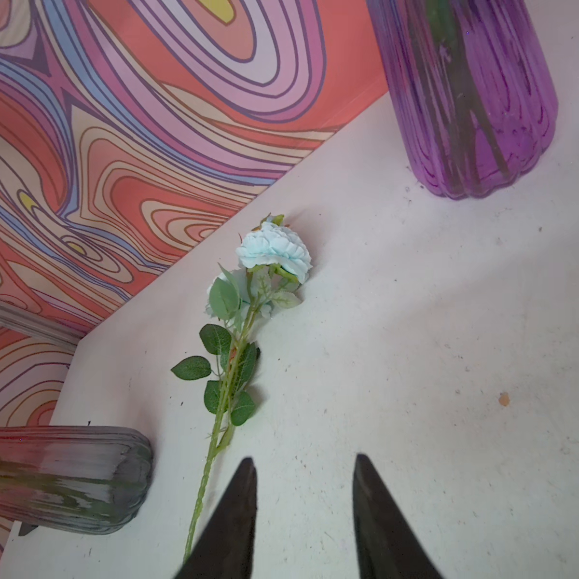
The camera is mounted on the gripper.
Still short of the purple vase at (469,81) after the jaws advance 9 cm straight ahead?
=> Yes.
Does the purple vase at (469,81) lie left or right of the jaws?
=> Right.
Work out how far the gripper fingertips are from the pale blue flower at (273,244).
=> 24 cm.
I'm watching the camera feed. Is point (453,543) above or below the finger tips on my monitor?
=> Below.
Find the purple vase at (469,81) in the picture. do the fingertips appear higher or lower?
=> Lower.
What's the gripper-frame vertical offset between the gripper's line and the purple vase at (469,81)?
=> 11 cm up.
